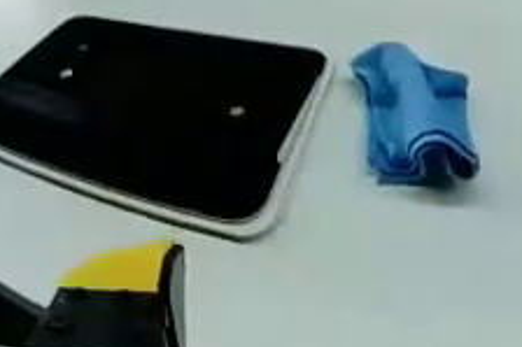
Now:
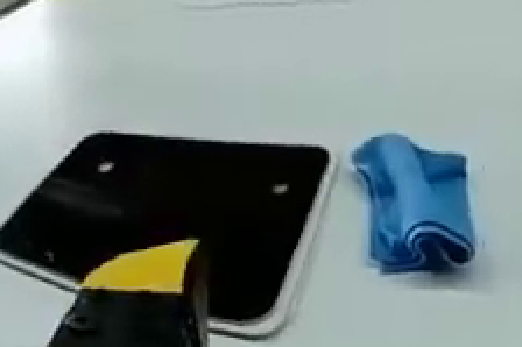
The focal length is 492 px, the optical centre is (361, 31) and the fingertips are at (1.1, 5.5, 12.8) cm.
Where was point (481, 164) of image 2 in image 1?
[479, 90]
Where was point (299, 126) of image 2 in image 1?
[294, 28]
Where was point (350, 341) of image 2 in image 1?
[343, 251]
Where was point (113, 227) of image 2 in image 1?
[90, 112]
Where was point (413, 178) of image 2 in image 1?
[417, 88]
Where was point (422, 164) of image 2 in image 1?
[427, 76]
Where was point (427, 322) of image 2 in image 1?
[424, 240]
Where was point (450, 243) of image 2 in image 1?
[457, 156]
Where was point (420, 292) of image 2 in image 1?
[418, 206]
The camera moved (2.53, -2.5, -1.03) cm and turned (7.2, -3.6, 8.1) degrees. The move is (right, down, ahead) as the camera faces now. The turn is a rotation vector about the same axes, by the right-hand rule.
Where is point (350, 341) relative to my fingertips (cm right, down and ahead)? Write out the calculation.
Match in image 1: (343, 251)
Lens distortion: significant, but it mostly cancels in the depth
Corrected for the turn = (343, 251) rotated by (-7.2, 3.6, -8.1) degrees = (412, 328)
Parallax in x = 412 - 350 = 62 px
Pixels from centre = 412 - 361 = 51 px
Depth = (focal length · move right - pixels from centre · move ahead) / parallax = (492 · 2.53 - 51 · (-1.03)) / 62 = (1244.76 - (-52.53)) / 62 = 1297.29 / 62 = 20.9 cm
Right of the camera ≈ -0.5 cm
Down from the camera ≈ 15.4 cm
Offset = (right, down, depth) - fingertips = (-0.5, 15.4, 20.9) - (1.1, 5.5, 12.8) = (-1.6, 9.9, 8.1) cm
Is that point where the fingertips would close? no
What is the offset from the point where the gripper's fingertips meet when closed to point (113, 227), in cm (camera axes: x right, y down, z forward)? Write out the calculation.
Match in image 1: (90, 112)
Lens distortion: too large to triangulate
Depth ≈ 27.8 cm
Right of the camera ≈ -16.5 cm
Down from the camera ≈ 13.0 cm
Offset = (right, down, depth) - fingertips = (-16.5, 13.0, 27.8) - (1.1, 5.5, 12.8) = (-17.6, 7.5, 15.0) cm
Is that point where the fingertips would close? no
